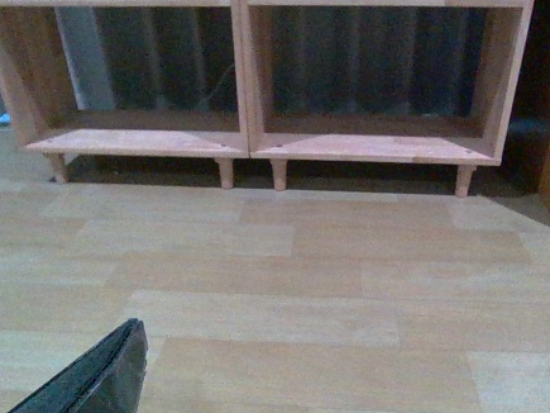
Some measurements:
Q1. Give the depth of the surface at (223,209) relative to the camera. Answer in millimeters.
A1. 1200 millimeters

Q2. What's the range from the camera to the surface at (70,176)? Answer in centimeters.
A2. 139.7 centimeters

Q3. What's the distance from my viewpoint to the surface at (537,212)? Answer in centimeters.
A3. 112.6 centimeters

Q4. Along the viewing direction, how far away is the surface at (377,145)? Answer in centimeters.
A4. 126.1 centimeters

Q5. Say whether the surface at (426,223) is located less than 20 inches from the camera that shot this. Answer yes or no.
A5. no

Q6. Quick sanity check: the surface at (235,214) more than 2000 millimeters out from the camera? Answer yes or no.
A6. no

